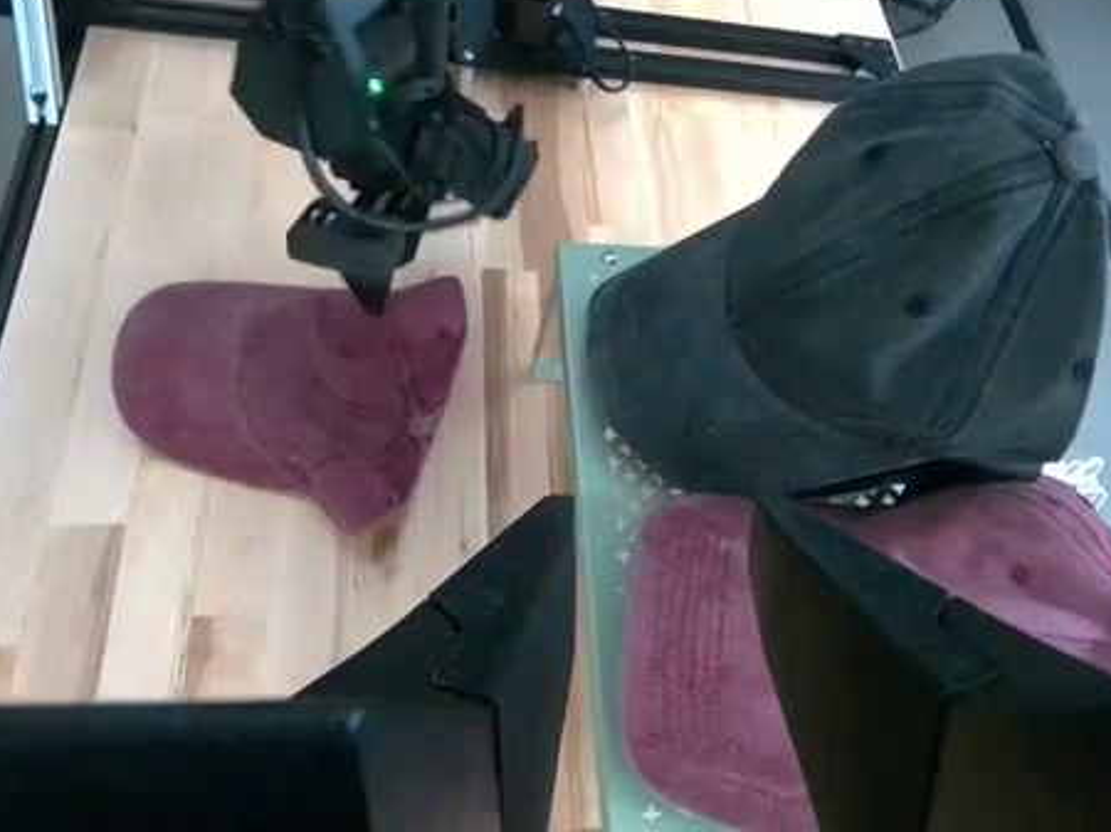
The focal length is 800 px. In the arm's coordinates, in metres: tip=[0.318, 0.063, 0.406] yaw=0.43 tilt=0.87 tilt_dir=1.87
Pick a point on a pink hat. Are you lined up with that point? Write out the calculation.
Pink hat: pixel (1008, 544)
Going straight down, the gripper lands at: (505, 754)
Gap right in the image ~ 0.184 m
Gap up in the image ~ 0.063 m
Image right, in the arm's axes = (cos(yaw), sin(yaw)) = (cos(0.43), sin(0.43)) = (0.909, 0.417)
Image up, in the arm's axes = (-sin(yaw), cos(yaw)) = (-0.417, 0.909)
Move = gap right * image right + gap up * image up = 0.184 * (0.909, 0.417) + 0.063 * (-0.417, 0.909) = (0.141, 0.134) m
Target = tip + move = (0.318, 0.063) + (0.141, 0.134) = (0.459, 0.197) m
Length of the move = sqrt(0.141**2 + 0.134**2) = 0.195 m
Lined up (within 0.02 m)? 0.195 >= 0.02, so no
